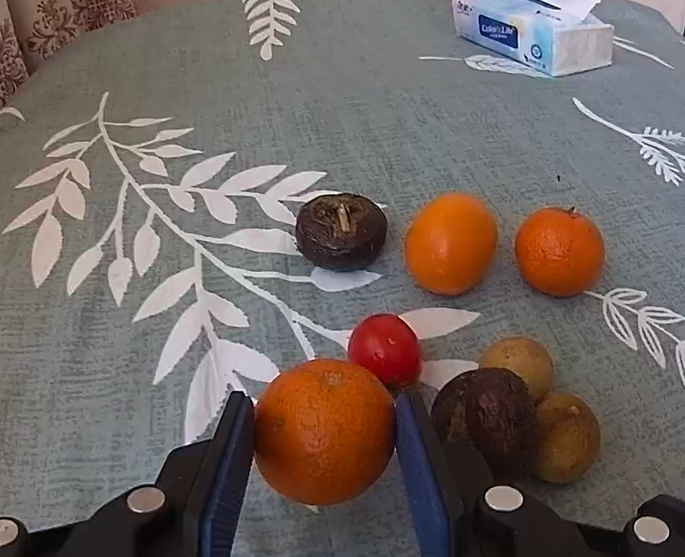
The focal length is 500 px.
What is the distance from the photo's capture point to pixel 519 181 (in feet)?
0.85

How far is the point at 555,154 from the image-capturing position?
0.28 m

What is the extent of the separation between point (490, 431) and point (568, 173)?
0.19 meters

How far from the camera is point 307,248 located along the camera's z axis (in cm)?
21.0

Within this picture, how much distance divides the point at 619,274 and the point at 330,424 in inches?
6.48

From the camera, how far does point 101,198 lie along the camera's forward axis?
25.9 cm

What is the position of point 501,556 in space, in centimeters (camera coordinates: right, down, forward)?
(2.6, 4.5, 6.9)

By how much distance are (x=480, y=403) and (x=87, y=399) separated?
0.14 metres

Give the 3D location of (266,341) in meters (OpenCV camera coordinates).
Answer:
(-0.029, 0.024, 0.188)

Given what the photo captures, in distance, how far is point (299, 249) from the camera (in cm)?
21.3

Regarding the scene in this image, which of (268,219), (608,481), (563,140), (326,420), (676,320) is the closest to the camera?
(326,420)

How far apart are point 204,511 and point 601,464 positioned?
0.13 metres

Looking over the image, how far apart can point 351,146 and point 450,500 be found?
235 mm

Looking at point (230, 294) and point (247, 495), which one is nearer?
point (247, 495)

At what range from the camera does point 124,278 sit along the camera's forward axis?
0.708 ft

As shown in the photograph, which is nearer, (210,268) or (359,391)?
(359,391)

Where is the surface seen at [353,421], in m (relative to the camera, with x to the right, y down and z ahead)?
(0.003, 0.034, 0.115)

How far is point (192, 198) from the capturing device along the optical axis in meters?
0.26

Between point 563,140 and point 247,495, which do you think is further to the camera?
point 563,140

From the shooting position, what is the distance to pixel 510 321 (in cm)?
19.2

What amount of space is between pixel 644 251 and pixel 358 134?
17.7 centimetres

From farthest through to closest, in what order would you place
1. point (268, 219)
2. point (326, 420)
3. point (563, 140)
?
point (563, 140) → point (268, 219) → point (326, 420)

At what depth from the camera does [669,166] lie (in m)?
0.27
